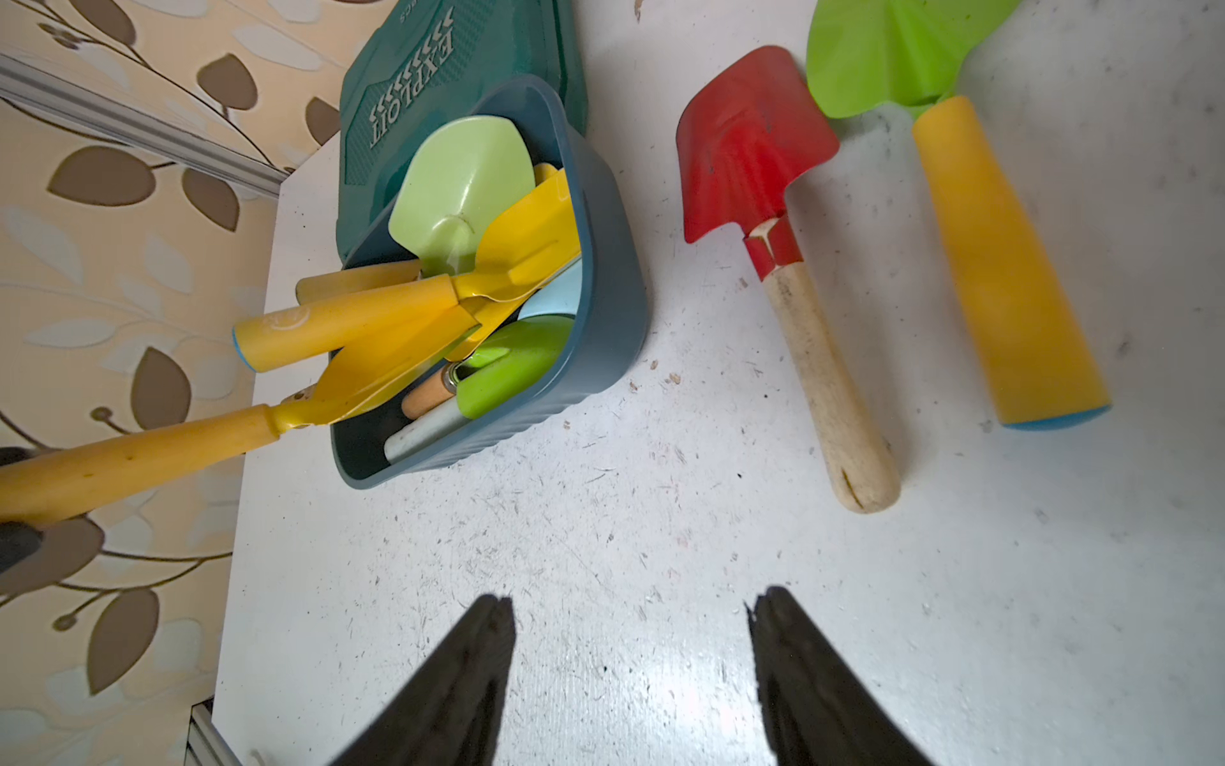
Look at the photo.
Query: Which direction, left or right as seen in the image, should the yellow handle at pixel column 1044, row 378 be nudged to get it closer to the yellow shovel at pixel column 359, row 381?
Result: left
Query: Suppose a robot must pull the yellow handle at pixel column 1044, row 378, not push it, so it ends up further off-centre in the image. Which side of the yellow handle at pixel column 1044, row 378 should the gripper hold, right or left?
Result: right
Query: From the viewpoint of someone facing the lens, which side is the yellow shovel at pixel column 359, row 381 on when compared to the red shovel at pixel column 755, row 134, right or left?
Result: right
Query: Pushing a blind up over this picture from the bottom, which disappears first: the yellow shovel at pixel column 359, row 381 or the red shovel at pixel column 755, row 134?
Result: the yellow shovel
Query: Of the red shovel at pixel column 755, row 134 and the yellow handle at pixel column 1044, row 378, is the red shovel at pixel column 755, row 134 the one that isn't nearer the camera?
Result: yes
